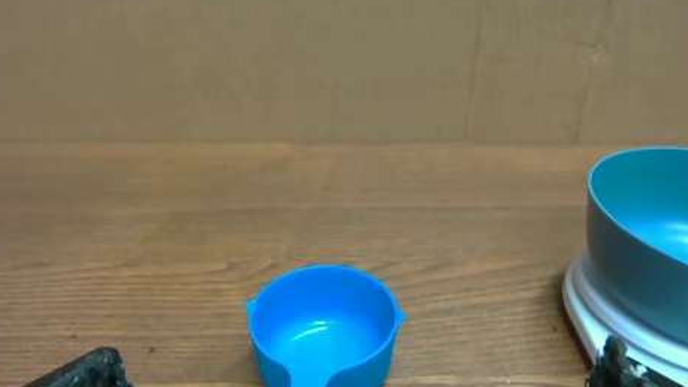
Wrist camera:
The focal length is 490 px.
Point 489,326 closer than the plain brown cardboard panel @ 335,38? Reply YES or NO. YES
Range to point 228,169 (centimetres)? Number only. 55.9
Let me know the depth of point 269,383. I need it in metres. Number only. 0.269
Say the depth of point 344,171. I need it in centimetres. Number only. 55.3
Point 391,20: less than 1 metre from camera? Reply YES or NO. YES
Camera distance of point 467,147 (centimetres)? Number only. 60.6
